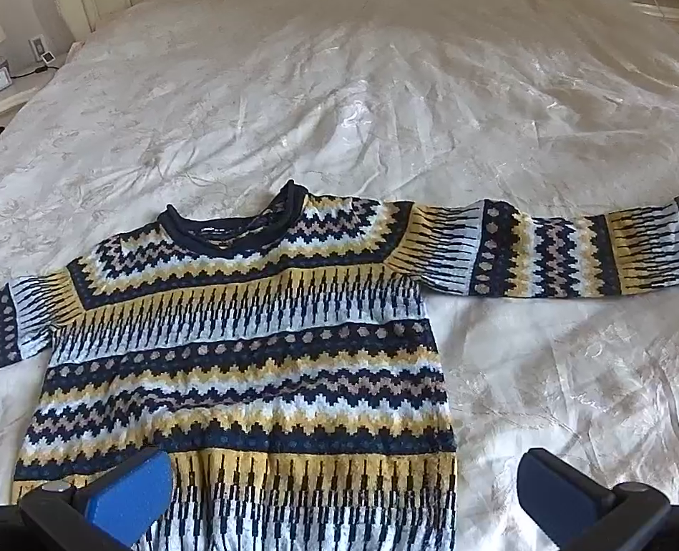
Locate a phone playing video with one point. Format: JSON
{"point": null}
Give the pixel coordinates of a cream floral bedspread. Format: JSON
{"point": [486, 99]}
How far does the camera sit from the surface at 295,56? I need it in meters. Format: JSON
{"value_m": 1.088}
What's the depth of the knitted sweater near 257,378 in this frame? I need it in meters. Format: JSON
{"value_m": 0.465}
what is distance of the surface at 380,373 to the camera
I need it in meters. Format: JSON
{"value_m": 0.441}
